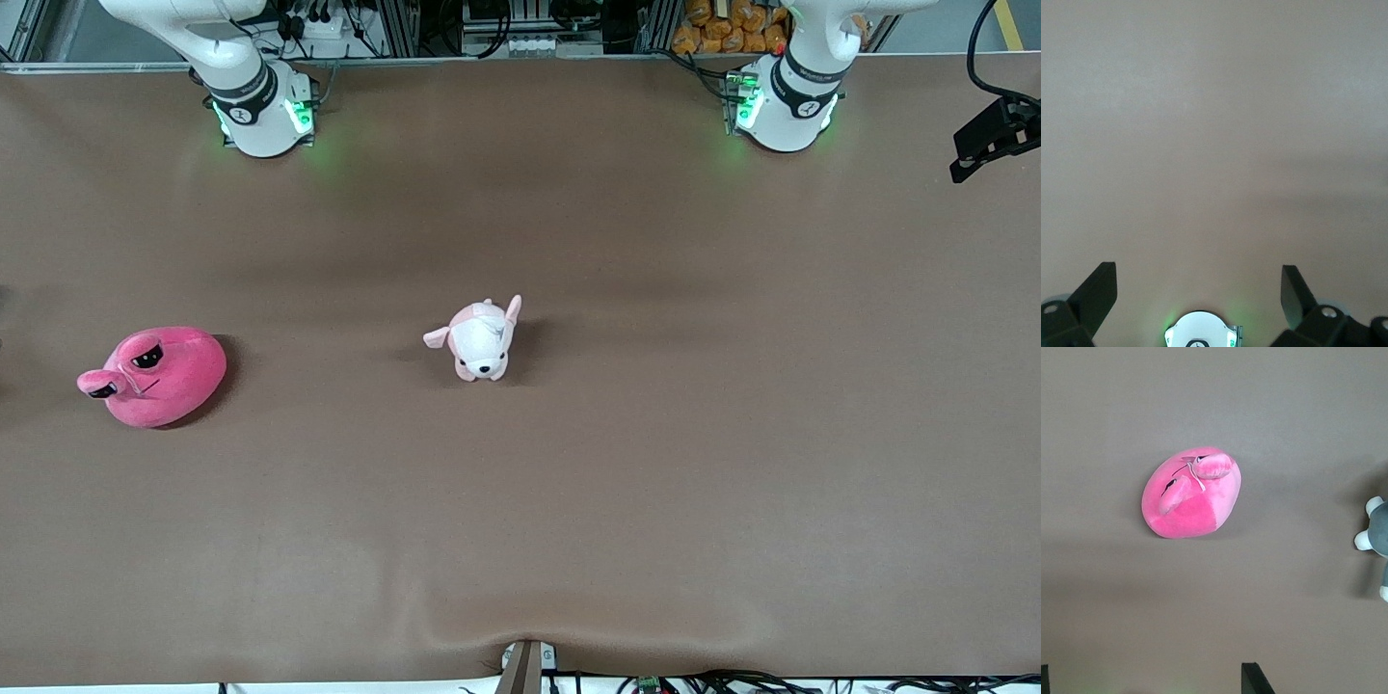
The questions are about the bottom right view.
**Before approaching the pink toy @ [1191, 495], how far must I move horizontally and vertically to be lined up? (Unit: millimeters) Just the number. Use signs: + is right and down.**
+51, -103

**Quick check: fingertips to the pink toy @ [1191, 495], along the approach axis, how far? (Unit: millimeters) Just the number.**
361

